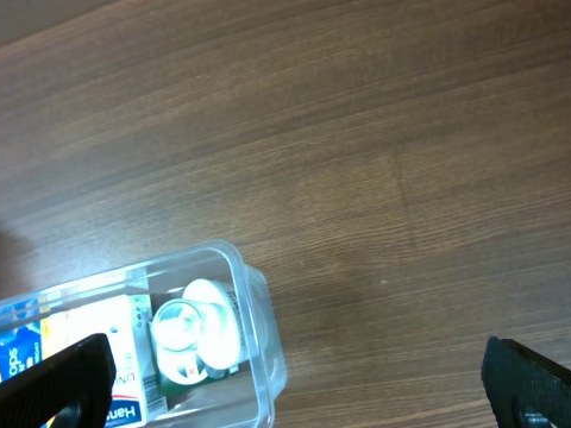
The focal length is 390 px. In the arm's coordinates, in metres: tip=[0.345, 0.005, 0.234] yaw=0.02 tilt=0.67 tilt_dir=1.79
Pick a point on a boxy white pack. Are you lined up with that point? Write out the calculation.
Boxy white pack: pixel (117, 316)
Spot straight below the gripper: (354, 318)
Error right in the picture ≈ -0.196 m
Error up in the picture ≈ -0.001 m
Picture right, in the arm's axes = (cos(yaw), sin(yaw)) = (cos(0.02), sin(0.02)) = (1.000, 0.020)
Picture up, in the arm's axes = (-sin(yaw), cos(yaw)) = (-0.020, 1.000)
Move = error right × picture right + error up × picture up = -0.196 × (1.000, 0.020) + (-0.001) × (-0.020, 1.000) = (-0.196, -0.005) m
Target = tip + move = (0.345, 0.005) + (-0.196, -0.005) = (0.149, 0.000) m
Distance to move = √((-0.196)² + (-0.005)²) = 0.196 m
Lined up (within 0.02 m)? 0.196 ≥ 0.02, so no
